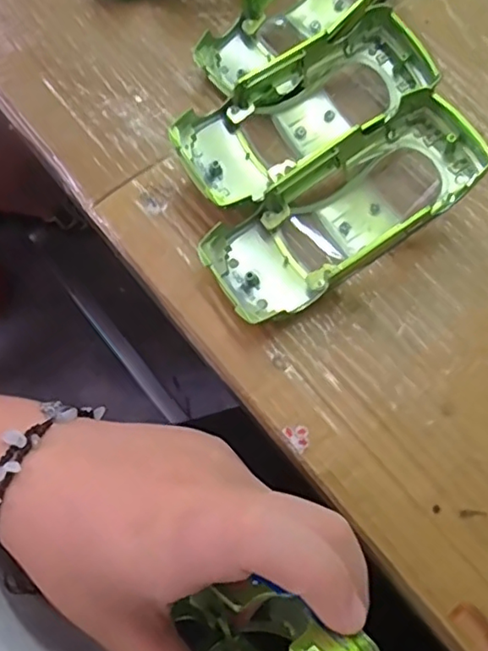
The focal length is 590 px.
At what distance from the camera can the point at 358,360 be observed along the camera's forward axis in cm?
26.8

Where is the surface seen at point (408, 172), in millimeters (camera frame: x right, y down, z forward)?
(85, -79, 305)

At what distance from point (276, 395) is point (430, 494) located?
76 mm

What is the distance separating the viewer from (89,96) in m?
0.316

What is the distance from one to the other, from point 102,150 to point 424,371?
0.630 feet

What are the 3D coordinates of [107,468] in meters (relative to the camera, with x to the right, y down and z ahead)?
(-0.052, 0.054, 0.225)

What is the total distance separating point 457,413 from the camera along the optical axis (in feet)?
0.854

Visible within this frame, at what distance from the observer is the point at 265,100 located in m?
0.303

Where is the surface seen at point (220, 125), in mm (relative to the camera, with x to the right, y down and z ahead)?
(-12, -100, 293)

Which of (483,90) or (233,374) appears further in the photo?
(483,90)

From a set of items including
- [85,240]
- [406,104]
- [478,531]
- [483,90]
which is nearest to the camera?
[478,531]

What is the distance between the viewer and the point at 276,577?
0.165 meters

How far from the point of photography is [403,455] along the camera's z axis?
25.4 cm

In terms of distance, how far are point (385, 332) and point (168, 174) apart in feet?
0.436

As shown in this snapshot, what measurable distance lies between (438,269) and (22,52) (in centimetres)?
25.3

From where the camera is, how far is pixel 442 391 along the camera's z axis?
264 mm

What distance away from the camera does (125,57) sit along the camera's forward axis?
32.5 centimetres

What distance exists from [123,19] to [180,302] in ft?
0.592

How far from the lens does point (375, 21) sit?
0.974 ft

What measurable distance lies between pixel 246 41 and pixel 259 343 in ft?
0.575

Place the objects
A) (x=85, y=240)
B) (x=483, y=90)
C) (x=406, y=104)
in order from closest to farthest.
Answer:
(x=406, y=104), (x=483, y=90), (x=85, y=240)

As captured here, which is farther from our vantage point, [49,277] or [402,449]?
[49,277]

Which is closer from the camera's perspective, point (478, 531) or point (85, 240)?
point (478, 531)
